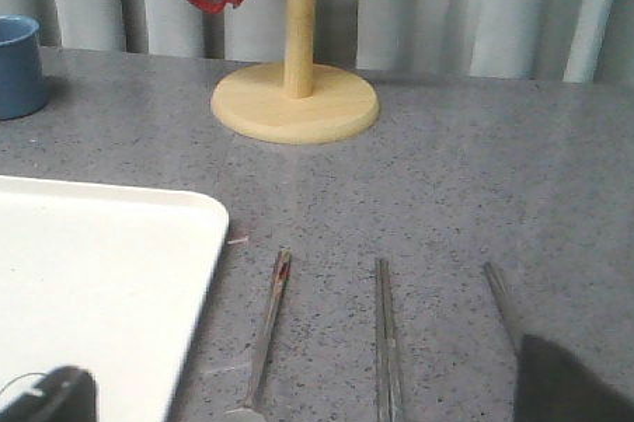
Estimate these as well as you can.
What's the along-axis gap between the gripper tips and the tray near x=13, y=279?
27.0 cm.
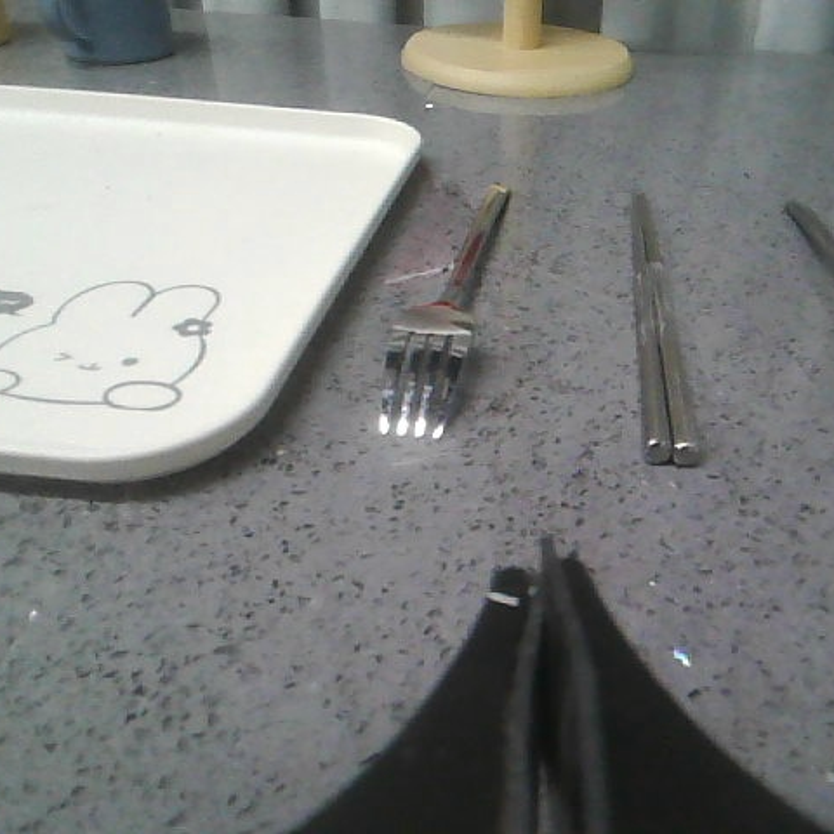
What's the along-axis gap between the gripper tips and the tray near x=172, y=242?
21.8 cm.
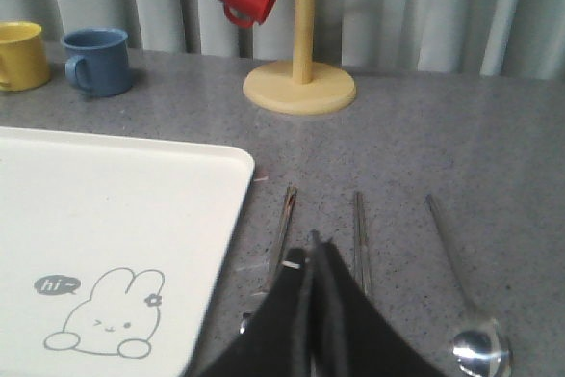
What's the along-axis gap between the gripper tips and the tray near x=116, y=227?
24.3 cm.
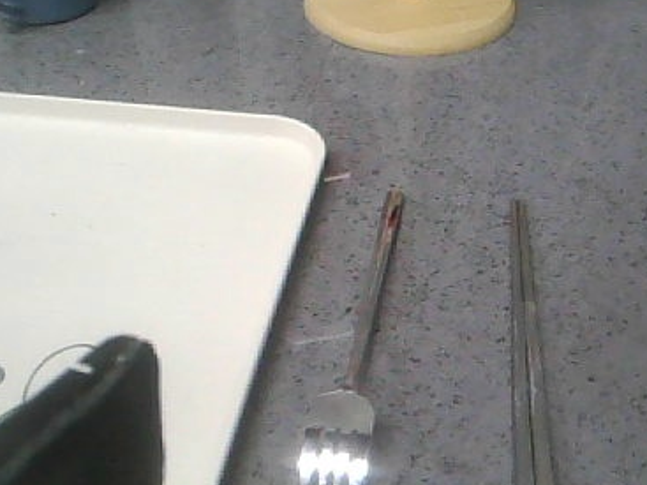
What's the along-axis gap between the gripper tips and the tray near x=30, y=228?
26.7 cm.
